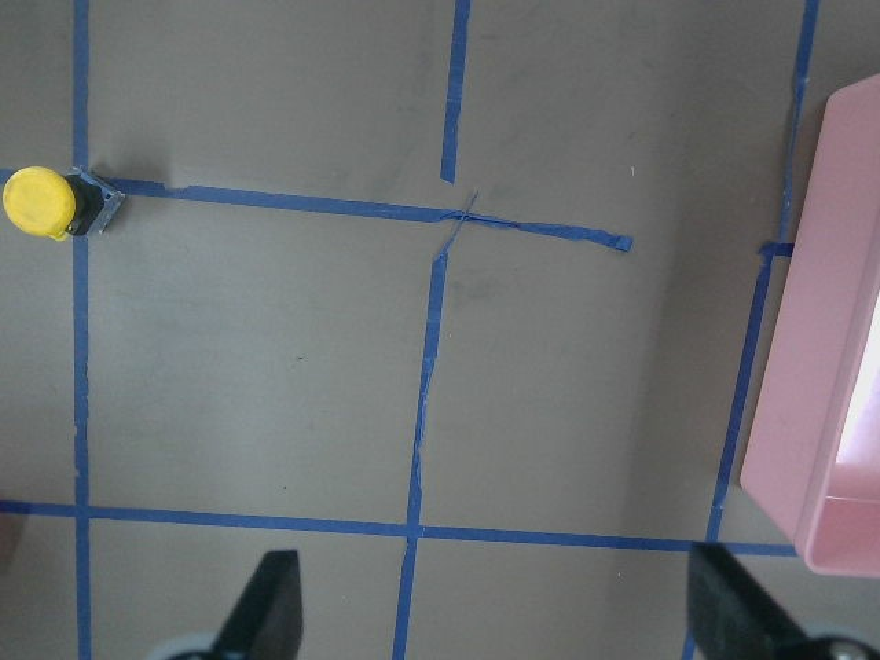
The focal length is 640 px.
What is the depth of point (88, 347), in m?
0.447
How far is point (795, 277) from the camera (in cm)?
45.3
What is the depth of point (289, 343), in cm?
45.4
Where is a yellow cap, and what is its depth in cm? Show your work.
Pixel: (37, 195)
Edge pixels: (28, 233), (50, 169)
Size in pixels = √((50 − 28)² + (233 − 169)²) = 68 px
Real size ≈ 3.8 cm
Depth = focal length × real size ÷ size in pixels = 640 × 3.8 ÷ 68 = 35.8 cm
